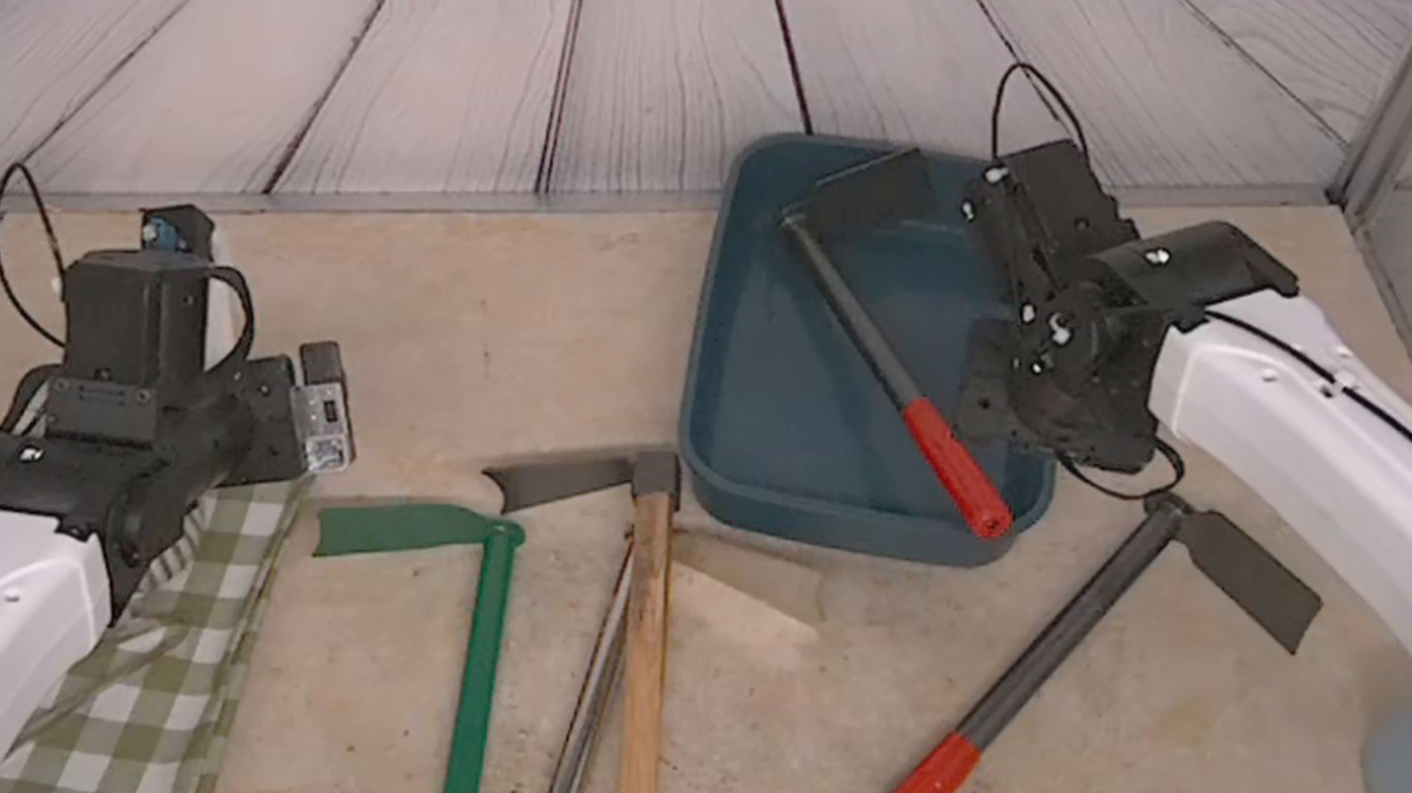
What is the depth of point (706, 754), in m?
0.930
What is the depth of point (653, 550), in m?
0.965
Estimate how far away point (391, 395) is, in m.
1.136
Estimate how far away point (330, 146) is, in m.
1.237
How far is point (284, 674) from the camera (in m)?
0.965
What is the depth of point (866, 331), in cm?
108.0
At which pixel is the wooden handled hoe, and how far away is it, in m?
(535, 473), 1.056 m
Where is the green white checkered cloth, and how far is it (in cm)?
(118, 792), 90.6 cm
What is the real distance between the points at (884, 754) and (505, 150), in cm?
56.9
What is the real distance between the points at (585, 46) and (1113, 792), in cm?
64.1
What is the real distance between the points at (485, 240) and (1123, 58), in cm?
52.0
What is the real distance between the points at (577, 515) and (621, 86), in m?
0.355
